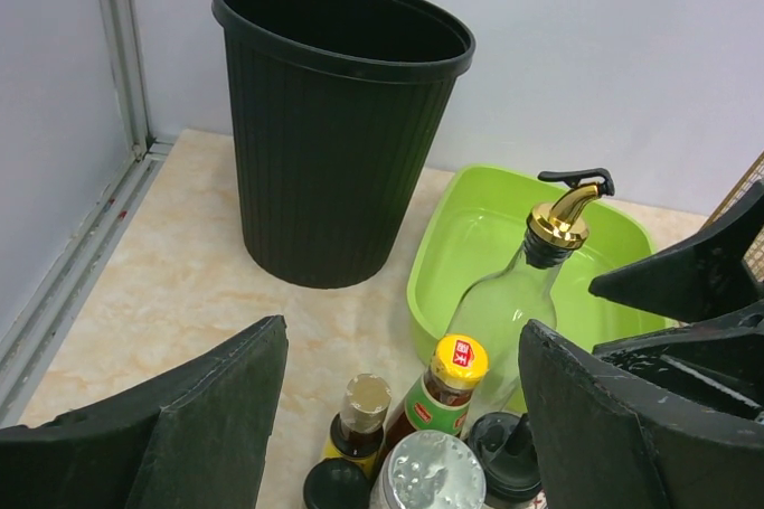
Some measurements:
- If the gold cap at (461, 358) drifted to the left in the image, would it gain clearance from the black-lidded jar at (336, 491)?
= no
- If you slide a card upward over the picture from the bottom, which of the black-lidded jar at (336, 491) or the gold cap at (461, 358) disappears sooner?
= the black-lidded jar
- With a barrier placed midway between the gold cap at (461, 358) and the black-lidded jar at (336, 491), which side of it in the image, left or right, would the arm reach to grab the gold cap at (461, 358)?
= right
